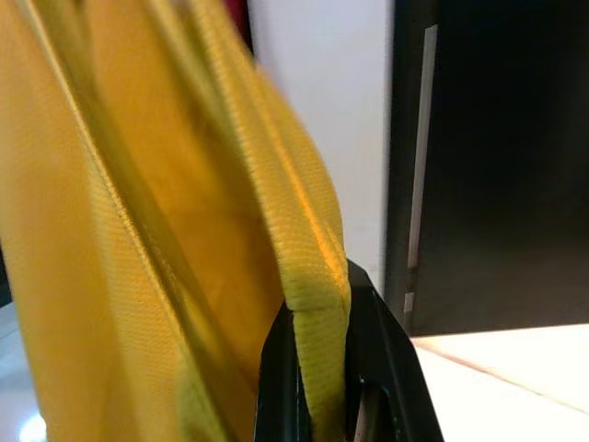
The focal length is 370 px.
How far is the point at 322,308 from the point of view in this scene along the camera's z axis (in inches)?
2.65

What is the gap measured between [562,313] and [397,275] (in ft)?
1.448

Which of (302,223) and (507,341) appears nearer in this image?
(302,223)

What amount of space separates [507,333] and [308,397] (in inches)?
40.52

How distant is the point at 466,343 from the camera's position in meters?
0.901

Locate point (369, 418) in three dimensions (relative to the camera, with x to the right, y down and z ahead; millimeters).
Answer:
(13, 35, 65)

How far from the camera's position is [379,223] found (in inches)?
33.12

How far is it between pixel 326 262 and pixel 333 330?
1.2cm

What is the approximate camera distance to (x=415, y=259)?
0.859 m

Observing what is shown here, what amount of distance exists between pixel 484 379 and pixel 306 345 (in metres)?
0.934

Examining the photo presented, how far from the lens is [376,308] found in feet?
0.235

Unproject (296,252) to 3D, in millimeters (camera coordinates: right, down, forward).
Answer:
(1, 7, 69)

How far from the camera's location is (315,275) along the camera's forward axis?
0.224 feet

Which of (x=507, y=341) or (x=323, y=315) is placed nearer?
(x=323, y=315)

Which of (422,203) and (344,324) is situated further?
(422,203)

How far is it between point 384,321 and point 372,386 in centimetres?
1.2

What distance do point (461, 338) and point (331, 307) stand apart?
3.214 feet

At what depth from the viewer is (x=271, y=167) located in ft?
0.239

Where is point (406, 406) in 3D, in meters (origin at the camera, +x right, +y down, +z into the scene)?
(0.019, 0.031, 0.061)

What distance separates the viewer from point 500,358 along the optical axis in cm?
86.3

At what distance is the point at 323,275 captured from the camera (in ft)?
0.225
